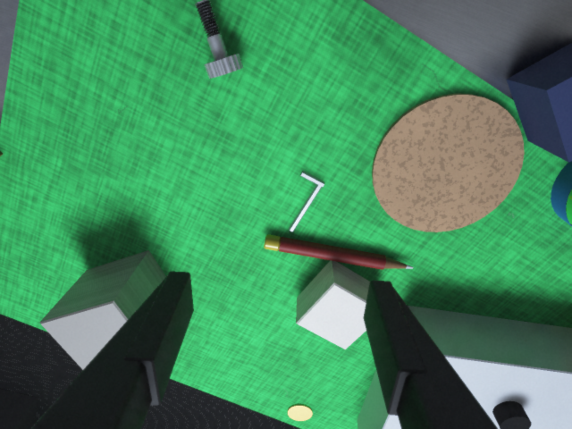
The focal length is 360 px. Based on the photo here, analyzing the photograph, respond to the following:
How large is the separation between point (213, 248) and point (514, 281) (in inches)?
8.56

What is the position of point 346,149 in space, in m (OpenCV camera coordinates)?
(0.037, -0.039, 0.216)

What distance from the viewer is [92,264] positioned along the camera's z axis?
267mm

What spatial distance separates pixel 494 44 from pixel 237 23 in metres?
0.14

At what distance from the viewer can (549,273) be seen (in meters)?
0.25

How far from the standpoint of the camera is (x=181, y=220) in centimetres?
24.5

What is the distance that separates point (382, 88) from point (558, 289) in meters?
0.20

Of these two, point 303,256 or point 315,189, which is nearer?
point 315,189

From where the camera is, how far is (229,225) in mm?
246

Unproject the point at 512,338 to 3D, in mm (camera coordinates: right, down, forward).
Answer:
(161, 88, 254)

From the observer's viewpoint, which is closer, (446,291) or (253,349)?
(446,291)

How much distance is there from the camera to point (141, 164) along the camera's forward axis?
228mm

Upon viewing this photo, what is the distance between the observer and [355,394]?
0.32m

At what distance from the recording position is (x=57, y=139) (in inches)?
8.76

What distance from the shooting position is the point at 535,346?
0.25 metres

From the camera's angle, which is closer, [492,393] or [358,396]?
[492,393]

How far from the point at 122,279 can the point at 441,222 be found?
8.27 inches
